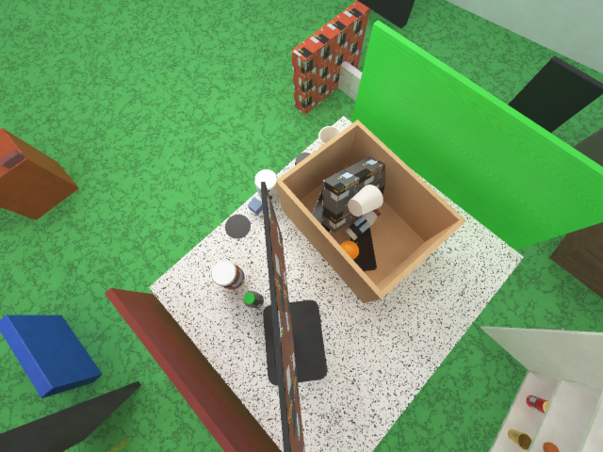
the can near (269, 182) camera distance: 87.4 cm.
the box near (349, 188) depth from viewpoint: 76.2 cm.
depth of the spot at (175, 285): 89.0 cm.
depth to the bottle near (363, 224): 87.4 cm.
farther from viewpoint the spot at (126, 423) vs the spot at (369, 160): The spot at (126, 423).
